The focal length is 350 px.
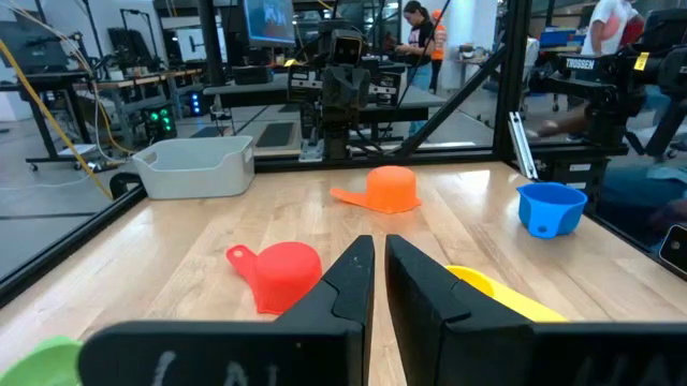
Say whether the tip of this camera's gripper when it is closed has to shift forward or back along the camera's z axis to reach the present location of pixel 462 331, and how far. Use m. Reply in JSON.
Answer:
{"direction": "back", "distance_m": 0.056}

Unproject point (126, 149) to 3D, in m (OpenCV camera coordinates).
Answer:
(-2.564, -0.544, 4.019)

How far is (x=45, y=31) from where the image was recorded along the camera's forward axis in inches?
138.18

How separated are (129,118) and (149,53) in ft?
4.20

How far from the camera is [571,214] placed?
43.3 cm

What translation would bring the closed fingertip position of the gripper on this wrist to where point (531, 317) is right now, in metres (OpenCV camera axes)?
(0.139, 0.079, 0.168)

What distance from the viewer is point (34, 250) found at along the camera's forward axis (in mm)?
2150

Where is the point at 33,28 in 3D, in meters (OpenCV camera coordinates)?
(-3.101, -1.668, 3.424)

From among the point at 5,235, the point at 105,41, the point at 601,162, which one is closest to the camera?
the point at 601,162

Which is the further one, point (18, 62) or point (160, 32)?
point (160, 32)

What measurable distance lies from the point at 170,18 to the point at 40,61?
91.56 inches

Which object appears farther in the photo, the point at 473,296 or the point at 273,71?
the point at 273,71

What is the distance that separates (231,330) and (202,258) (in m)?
0.44

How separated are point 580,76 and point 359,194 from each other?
641 mm

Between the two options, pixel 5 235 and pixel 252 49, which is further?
pixel 5 235

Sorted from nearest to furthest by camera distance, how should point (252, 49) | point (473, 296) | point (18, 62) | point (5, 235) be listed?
point (473, 296), point (252, 49), point (5, 235), point (18, 62)

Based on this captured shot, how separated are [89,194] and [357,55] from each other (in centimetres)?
332.5

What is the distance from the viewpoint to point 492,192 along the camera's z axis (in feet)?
1.97

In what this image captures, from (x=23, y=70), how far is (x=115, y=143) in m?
0.99

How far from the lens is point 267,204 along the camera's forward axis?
23.21 inches

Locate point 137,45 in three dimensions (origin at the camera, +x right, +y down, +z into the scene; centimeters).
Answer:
(-289.1, -209.4, 477.9)

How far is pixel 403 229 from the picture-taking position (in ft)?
1.59

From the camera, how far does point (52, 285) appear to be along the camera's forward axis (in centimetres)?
39.7

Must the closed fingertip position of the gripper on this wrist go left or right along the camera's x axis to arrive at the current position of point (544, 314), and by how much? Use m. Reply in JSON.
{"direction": "right", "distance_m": 0.153}

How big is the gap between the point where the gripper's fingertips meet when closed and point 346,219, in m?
0.42

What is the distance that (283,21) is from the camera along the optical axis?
1.28 m

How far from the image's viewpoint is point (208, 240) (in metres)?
0.48
